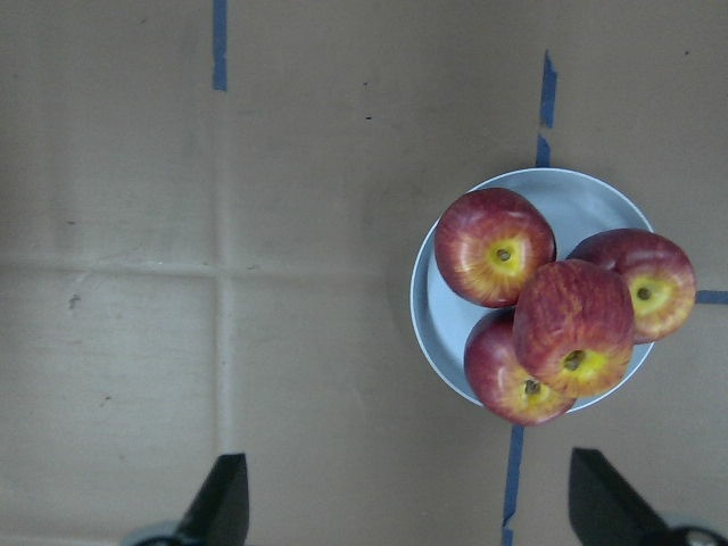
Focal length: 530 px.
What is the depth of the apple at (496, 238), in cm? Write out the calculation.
True size ≈ 7.1 cm
Endpoints: (452, 288), (529, 201)
Apparent size = √((529 - 452)² + (288 - 201)²) = 116 px
Depth = focal length × true size / apparent size = 530 × 7.1 / 116 = 32.4 cm
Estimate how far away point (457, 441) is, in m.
0.413
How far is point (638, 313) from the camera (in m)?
0.328
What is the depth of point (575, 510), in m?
0.141
